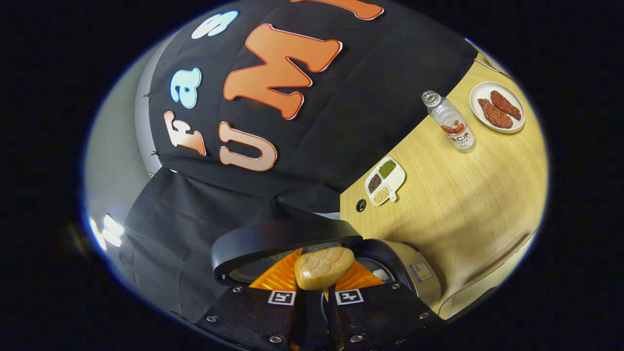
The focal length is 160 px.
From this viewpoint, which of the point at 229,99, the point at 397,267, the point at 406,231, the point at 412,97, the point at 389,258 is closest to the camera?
the point at 397,267

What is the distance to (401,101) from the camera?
41.5cm

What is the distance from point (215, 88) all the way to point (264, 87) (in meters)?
0.201

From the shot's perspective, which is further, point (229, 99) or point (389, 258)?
point (229, 99)

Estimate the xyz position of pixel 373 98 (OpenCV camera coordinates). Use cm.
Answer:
(20.1, -30.5, 43.2)

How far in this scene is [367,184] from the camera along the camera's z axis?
601 millimetres

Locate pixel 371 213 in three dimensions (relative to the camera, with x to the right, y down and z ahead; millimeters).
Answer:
(207, 139, 521)

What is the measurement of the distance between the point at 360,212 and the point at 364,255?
0.377 m

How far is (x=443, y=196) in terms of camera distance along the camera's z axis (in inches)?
10.92

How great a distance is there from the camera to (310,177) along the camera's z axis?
79.9cm

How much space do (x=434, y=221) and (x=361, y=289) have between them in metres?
0.331

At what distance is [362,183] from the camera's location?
26.09 inches

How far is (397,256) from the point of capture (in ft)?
0.570

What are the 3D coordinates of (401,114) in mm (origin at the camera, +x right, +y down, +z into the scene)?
(319, -264, 457)

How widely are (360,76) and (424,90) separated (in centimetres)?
24.0

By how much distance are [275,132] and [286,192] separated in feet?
1.494

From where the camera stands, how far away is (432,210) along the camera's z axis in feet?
0.965

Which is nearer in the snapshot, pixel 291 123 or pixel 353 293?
pixel 353 293

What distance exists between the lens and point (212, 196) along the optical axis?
2.803ft

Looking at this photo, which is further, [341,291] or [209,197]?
[209,197]

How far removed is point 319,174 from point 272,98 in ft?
1.517

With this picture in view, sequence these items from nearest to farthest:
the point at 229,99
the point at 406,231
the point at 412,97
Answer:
the point at 406,231, the point at 412,97, the point at 229,99

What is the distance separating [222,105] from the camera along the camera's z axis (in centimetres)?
46.0
